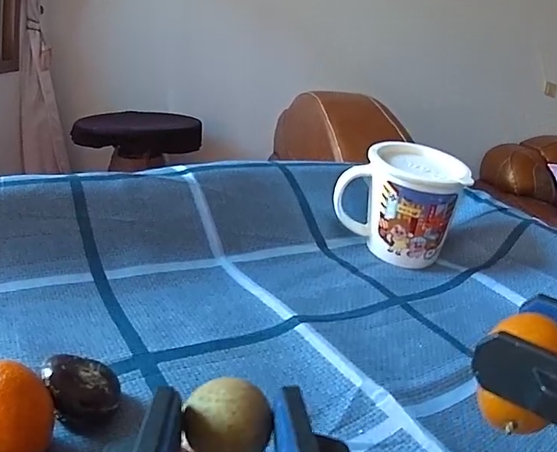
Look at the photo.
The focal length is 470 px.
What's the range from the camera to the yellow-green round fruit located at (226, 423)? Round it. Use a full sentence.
Relative to the camera, the yellow-green round fruit located at (226, 423) sits at a depth of 11cm.
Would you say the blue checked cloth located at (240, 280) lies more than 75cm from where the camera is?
Nope.
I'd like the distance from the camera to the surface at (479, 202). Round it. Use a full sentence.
The camera is separated from the surface at (479, 202) by 49cm.
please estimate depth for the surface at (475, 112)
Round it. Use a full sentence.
Looking through the camera, the surface at (475, 112) is about 246cm away.
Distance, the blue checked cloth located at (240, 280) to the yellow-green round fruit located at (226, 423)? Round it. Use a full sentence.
The blue checked cloth located at (240, 280) and the yellow-green round fruit located at (226, 423) are 25cm apart.
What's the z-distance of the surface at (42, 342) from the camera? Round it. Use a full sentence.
Judging by eye, the surface at (42, 342) is 24cm from the camera.
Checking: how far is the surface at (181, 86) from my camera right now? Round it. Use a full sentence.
Relative to the camera, the surface at (181, 86) sits at a depth of 236cm.
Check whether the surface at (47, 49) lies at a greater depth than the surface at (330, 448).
Yep.
